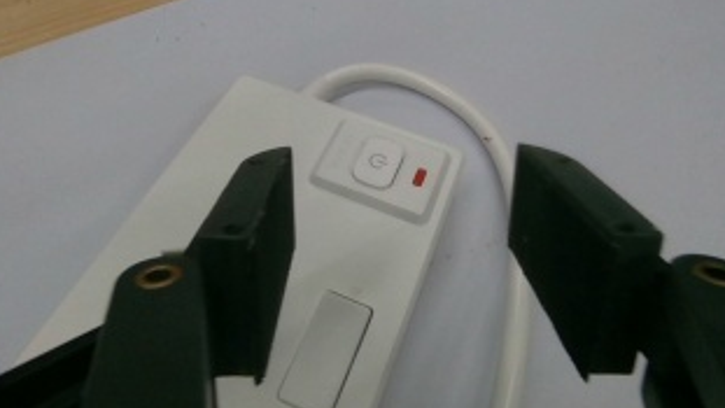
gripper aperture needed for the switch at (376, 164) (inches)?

0.5

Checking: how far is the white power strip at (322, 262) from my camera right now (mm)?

141

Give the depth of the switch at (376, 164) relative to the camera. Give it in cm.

15.9

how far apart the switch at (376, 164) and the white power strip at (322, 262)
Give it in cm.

3.6

